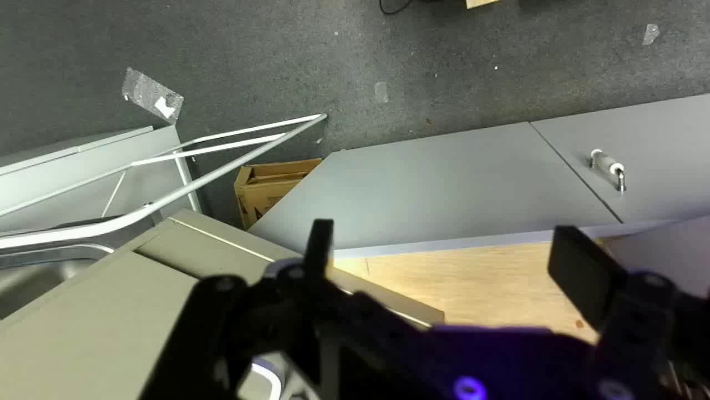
Operator: Locate a white metal rail with one point.
Robot: [215, 175]
Operator: Point to the wooden countertop.
Robot: [471, 283]
Operator: From where this photo was taken, how far away is the point at [492, 103]? (Unit: millimeters) Digits only.
Robot: 1232
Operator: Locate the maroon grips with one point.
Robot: Not in view
